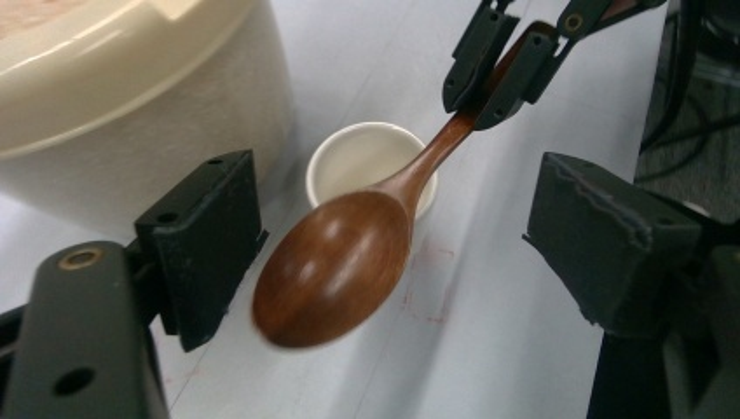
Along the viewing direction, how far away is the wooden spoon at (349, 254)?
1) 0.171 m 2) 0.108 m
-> 2)
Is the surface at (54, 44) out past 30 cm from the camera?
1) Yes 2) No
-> 2)
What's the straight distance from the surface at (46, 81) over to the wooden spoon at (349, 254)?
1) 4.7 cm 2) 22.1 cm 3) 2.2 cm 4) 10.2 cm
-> 4)
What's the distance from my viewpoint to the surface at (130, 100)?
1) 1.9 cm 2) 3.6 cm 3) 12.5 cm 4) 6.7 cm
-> 3)
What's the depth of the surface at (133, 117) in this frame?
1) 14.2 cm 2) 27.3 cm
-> 1)
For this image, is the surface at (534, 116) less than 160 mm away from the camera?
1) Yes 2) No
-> 2)
